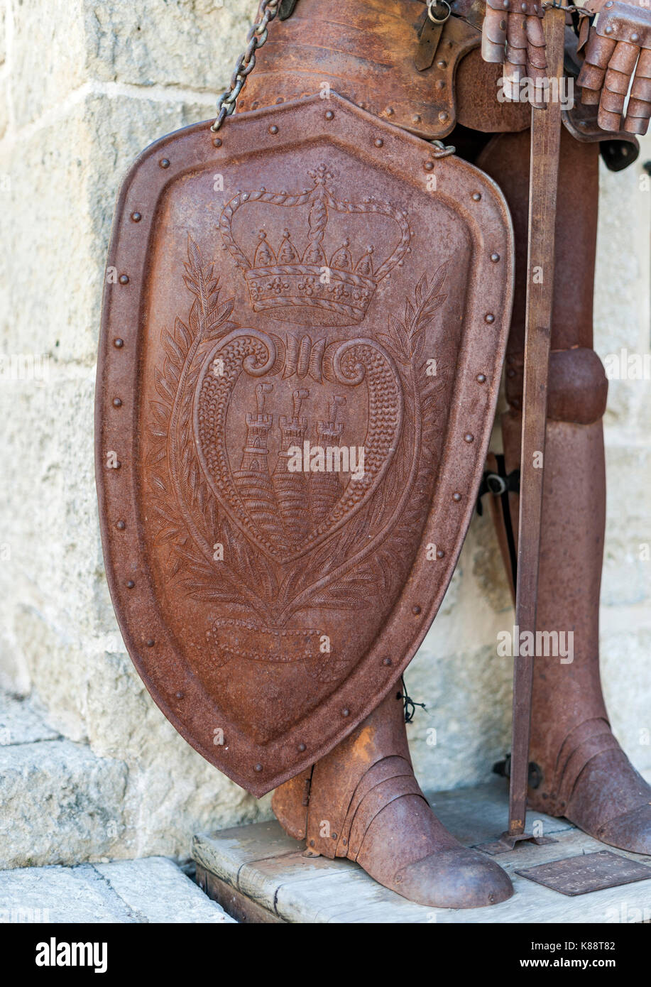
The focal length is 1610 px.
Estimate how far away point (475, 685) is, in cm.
212.6
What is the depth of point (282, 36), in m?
1.789
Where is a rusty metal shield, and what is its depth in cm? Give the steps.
Pixel: (293, 415)
Edge pixels: (248, 786), (332, 95)
Apparent size = sqrt((332 - 248)^2 + (786 - 95)^2) = 696 px
Physical size: about 75.0 cm
Depth = focal length * physical size / apparent size = 1610 * 75.0 / 696 = 173.5 cm
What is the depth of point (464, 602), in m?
2.115
